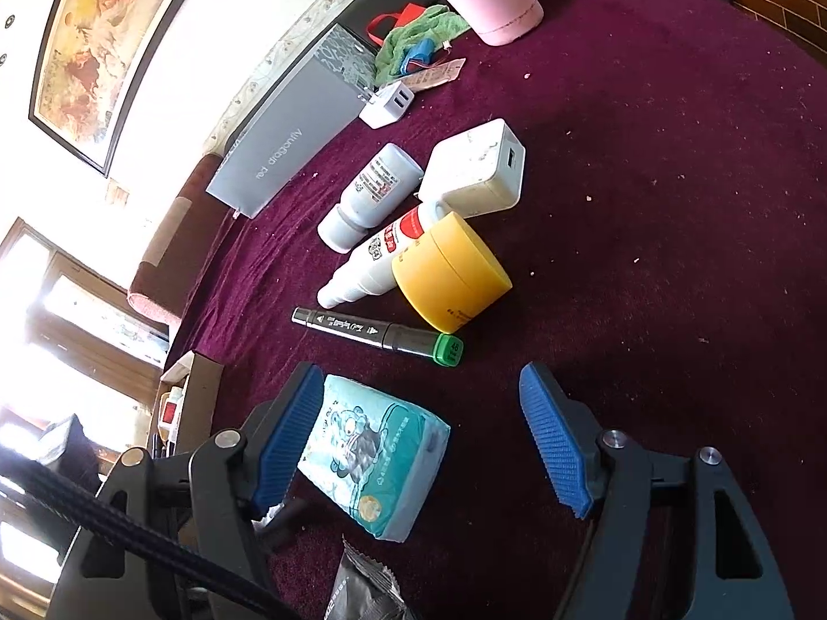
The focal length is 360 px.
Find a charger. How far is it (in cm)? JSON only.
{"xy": [478, 169], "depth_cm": 15.5}
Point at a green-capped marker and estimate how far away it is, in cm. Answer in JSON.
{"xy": [380, 330], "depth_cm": 16.1}
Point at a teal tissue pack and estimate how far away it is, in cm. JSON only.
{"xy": [374, 454], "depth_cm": 11.9}
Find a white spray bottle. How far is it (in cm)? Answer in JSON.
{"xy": [369, 264], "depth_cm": 17.4}
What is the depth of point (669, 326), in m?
0.090
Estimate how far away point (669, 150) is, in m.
0.112
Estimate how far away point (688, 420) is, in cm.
7.3
